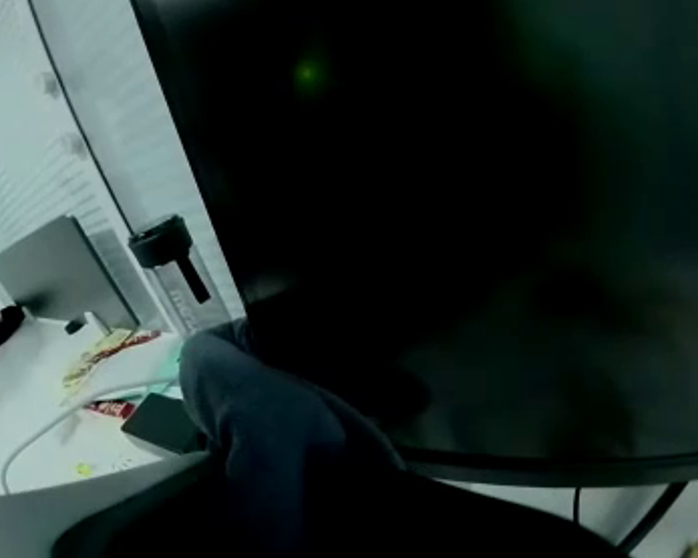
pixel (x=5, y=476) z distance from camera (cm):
18.6
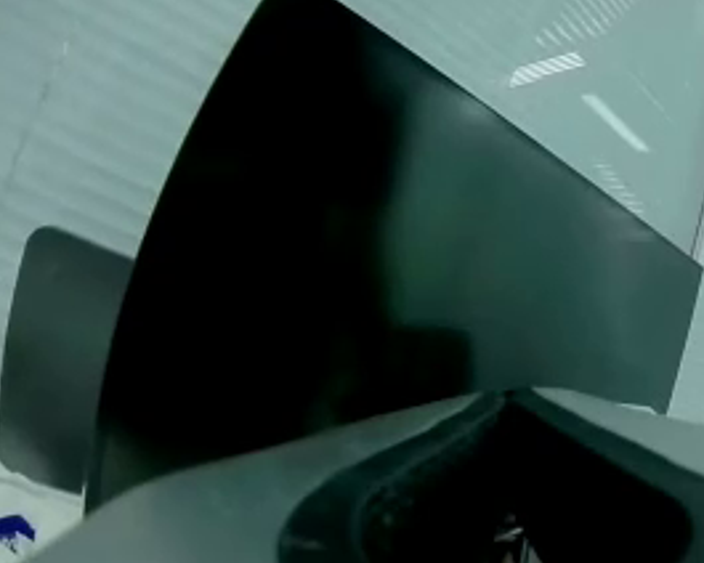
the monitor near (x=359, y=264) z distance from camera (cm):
25.2
